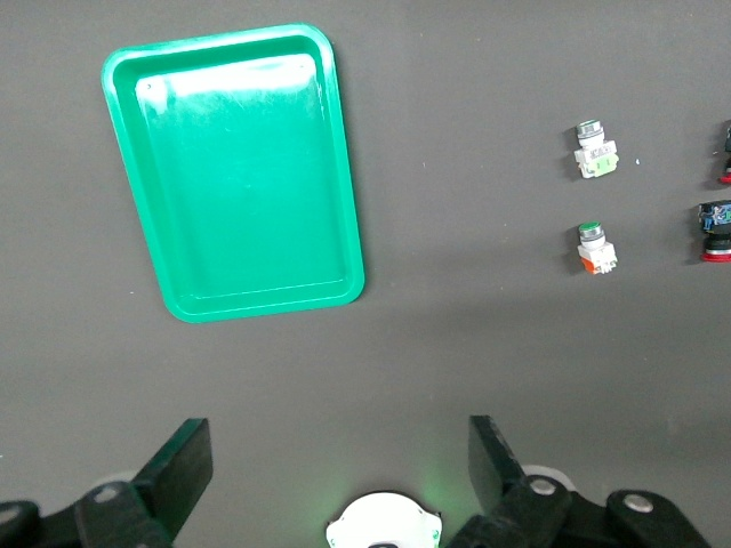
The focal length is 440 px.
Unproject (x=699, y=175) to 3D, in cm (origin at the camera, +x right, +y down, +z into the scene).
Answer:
(41.6, -13.1, 55.2)

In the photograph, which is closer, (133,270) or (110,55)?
(110,55)

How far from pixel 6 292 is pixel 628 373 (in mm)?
881

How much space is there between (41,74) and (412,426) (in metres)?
0.661

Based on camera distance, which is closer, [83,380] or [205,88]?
[205,88]

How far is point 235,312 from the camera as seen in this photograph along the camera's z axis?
0.583 meters

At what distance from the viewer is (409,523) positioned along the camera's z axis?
67.7cm

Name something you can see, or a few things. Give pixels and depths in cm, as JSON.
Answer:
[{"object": "green tray", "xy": [234, 171], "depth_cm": 55.0}, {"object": "green buttons", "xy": [594, 152], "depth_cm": 51.8}]

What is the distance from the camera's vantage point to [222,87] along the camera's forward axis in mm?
520

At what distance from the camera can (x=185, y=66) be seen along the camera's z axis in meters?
0.513

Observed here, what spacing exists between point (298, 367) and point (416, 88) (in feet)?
1.314

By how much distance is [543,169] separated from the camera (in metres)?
0.551

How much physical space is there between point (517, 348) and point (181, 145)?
0.520 m

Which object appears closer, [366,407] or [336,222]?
[336,222]

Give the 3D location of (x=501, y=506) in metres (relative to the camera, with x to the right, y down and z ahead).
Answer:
(0.031, 0.052, 0.101)

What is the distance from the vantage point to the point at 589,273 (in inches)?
23.27

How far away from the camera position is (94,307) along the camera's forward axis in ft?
1.984

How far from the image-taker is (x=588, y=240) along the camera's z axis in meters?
0.553
